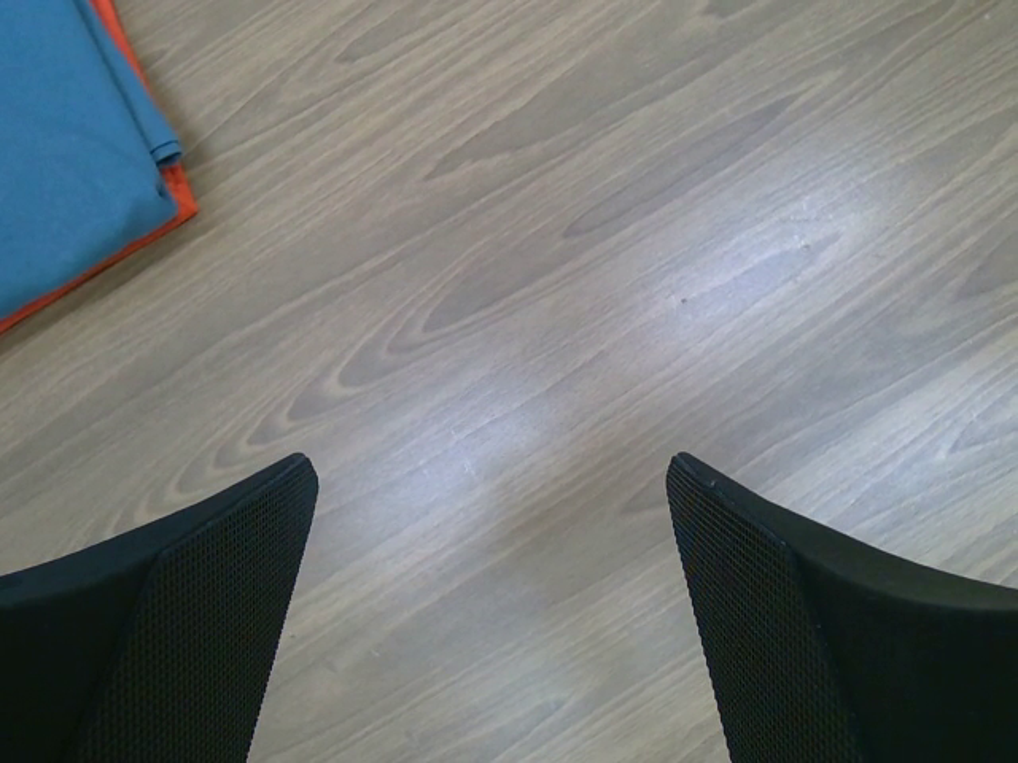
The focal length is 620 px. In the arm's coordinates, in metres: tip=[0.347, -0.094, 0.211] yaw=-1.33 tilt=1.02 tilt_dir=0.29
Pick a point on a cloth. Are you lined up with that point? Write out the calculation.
Cloth: at (93, 183)
Spot straight below the gripper: (530, 467)
Offset right in the picture ≈ -0.230 m
Offset up in the picture ≈ 0.150 m
Picture right, in the arm's axes = (cos(yaw), sin(yaw)) = (cos(-1.33), sin(-1.33)) = (0.238, -0.971)
Picture up, in the arm's axes = (-sin(yaw), cos(yaw)) = (0.971, 0.238)
Move = offset right * picture right + offset up * picture up = -0.230 * (0.238, -0.971) + 0.150 * (0.971, 0.238) = (0.091, 0.259) m
Goal = tip + move = (0.347, -0.094) + (0.091, 0.259) = (0.438, 0.165) m
Distance to move = sqrt(0.091^2 + 0.259^2) = 0.275 m
Lined up (within 0.02 m)? 0.275 >= 0.02, so no
